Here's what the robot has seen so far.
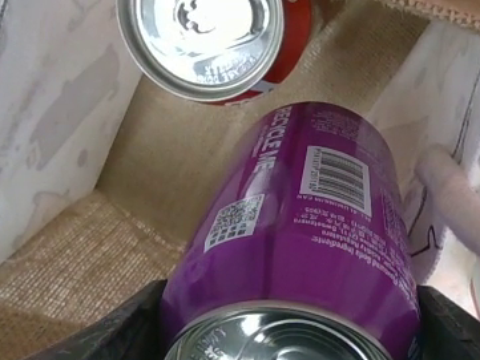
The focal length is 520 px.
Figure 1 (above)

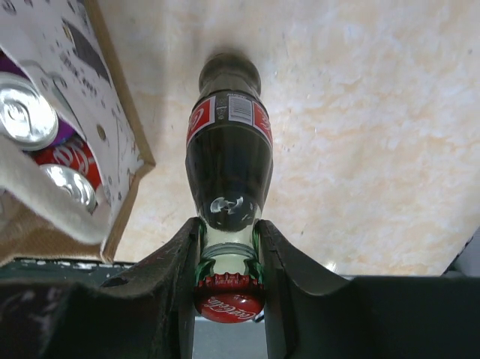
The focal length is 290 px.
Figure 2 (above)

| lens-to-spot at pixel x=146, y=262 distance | 0.089 m. |
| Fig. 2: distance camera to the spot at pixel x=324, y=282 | 0.072 m. |
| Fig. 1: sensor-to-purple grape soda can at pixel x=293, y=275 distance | 0.103 m. |
